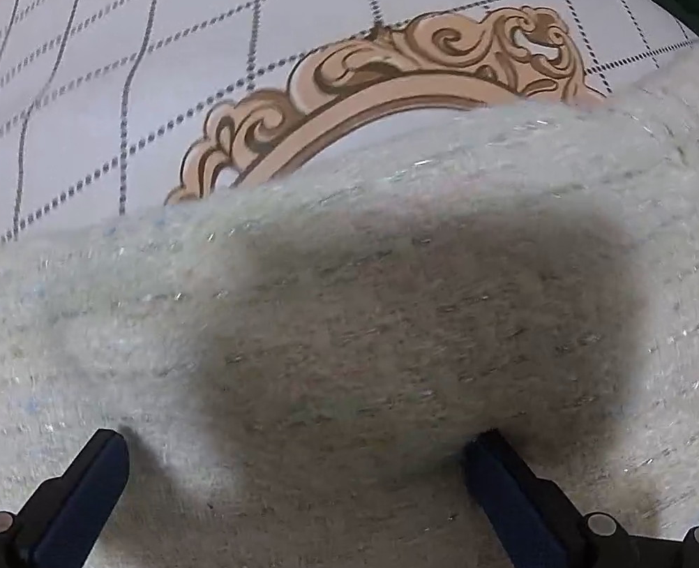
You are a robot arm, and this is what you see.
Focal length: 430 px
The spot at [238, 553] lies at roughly 9.9 cm from the camera.
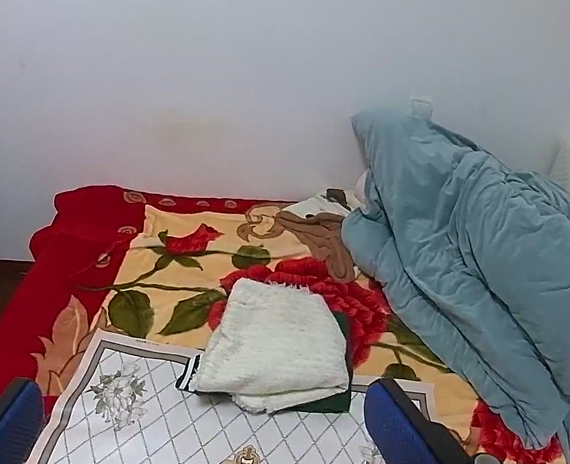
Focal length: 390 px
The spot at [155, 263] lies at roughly 105.3 cm from the camera.
